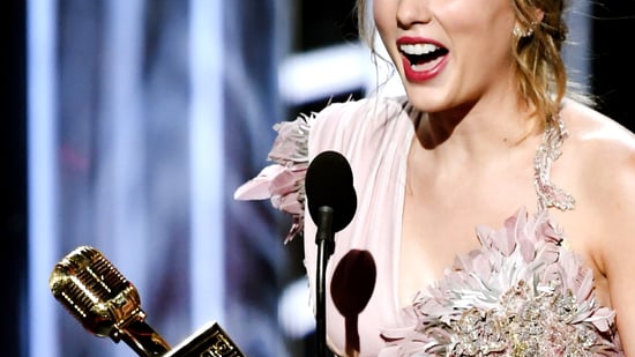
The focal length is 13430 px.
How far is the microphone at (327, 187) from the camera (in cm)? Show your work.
Edge pixels: (322, 152), (337, 233)
Real size across the line of sight ≈ 7.5 cm
Size in pixels = √((337 − 322)² + (233 − 152)²) = 82 px
Distance from the camera = focal length × real size ÷ size in pixels = 13430 × 7.5 ÷ 82 = 1228.4 cm
